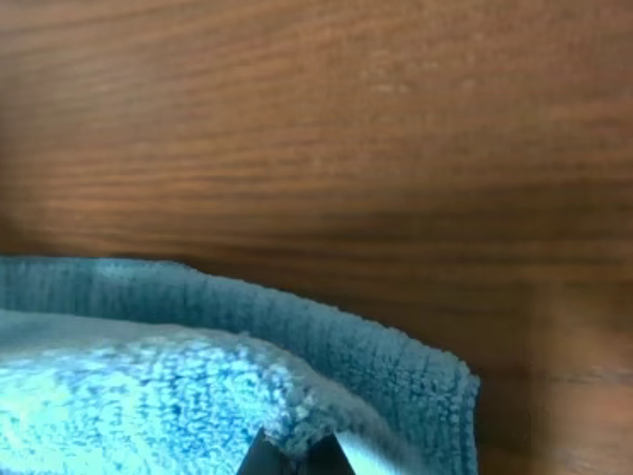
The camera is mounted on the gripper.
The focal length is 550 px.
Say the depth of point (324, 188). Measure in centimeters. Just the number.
18.9
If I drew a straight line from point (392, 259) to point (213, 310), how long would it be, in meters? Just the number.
0.067
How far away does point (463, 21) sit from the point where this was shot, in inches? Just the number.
6.9
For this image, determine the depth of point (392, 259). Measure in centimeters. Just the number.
17.4
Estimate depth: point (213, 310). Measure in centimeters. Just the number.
19.7
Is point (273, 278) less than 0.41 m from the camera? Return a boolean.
True
